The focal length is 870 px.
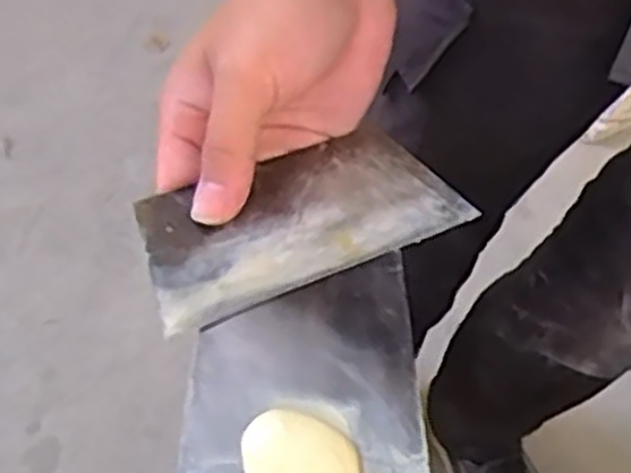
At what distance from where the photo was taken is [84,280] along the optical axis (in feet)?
3.609

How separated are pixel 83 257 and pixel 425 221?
33.13 inches

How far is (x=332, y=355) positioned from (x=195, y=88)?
128 millimetres

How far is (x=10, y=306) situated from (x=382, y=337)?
87.5cm

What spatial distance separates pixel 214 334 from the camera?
0.973 ft

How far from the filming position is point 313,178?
0.364 metres

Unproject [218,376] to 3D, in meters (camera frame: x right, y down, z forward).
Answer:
(-0.032, 0.046, 0.284)

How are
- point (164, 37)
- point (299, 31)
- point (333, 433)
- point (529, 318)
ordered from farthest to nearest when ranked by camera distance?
point (164, 37) → point (529, 318) → point (299, 31) → point (333, 433)

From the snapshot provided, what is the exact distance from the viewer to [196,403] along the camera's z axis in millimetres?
277

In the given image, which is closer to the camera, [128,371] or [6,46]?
[128,371]

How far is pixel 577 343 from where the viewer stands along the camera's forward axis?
30.71 inches

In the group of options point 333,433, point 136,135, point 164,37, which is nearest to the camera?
point 333,433

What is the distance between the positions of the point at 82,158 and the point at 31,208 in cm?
10.6

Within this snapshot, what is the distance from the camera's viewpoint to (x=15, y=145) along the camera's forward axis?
1221 millimetres

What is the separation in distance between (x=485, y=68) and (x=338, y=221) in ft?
0.807

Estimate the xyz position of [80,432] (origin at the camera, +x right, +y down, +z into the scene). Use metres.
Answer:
(-0.277, 0.232, 1.028)

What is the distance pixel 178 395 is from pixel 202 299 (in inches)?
30.10

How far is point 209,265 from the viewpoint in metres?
0.320

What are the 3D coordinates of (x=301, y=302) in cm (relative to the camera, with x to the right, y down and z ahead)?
(-0.5, 2.4, 31.0)

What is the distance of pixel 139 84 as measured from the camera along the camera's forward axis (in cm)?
131.5

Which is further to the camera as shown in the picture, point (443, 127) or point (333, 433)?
point (443, 127)

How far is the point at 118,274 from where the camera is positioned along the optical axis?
1108 millimetres

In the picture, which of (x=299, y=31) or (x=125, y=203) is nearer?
(x=299, y=31)
